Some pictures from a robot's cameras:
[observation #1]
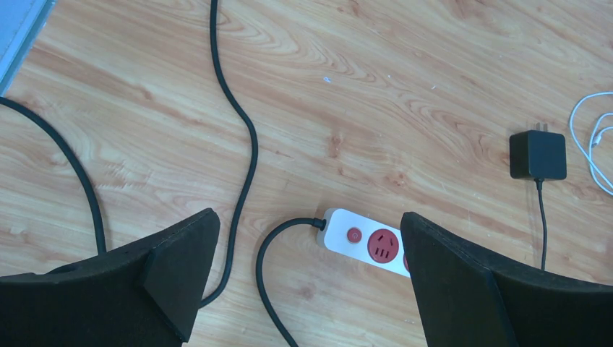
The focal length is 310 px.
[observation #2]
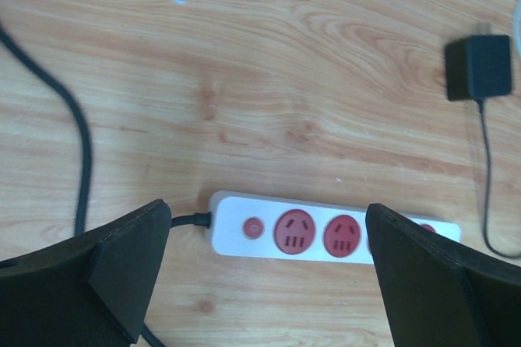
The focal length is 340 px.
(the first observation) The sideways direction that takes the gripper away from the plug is left.
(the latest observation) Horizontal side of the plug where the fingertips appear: left
